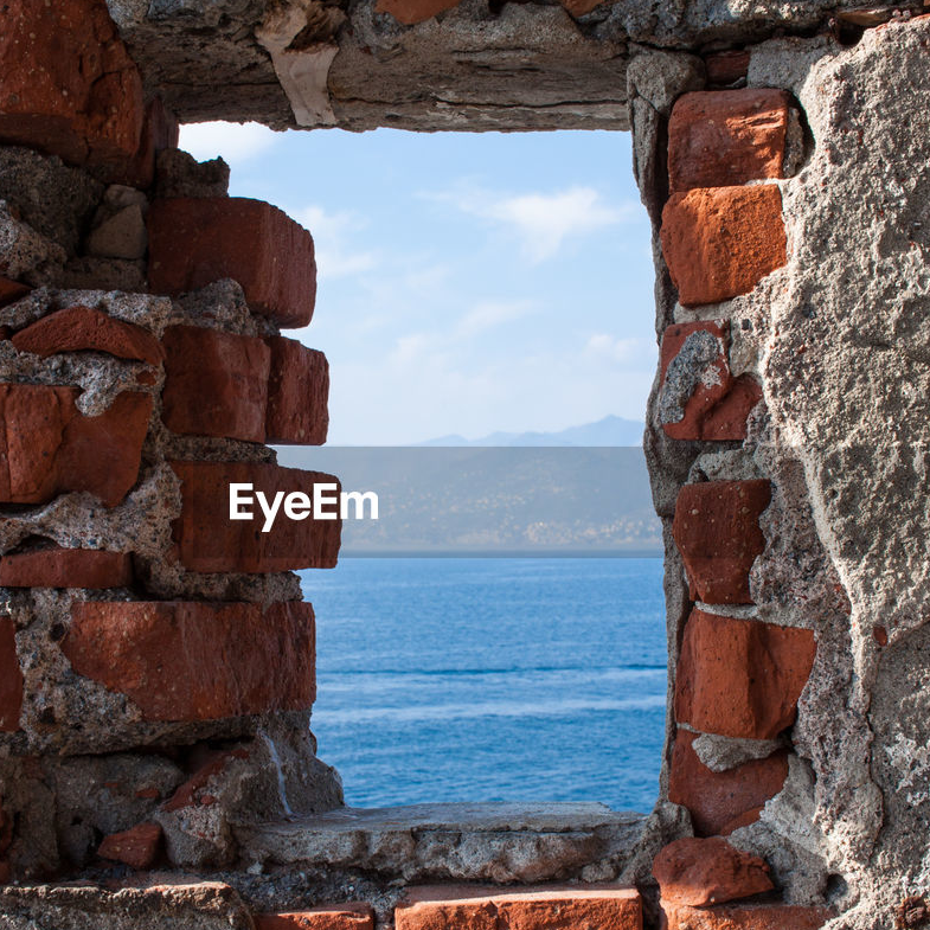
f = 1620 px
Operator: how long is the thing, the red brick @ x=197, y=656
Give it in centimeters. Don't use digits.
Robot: Twenty-two centimetres.
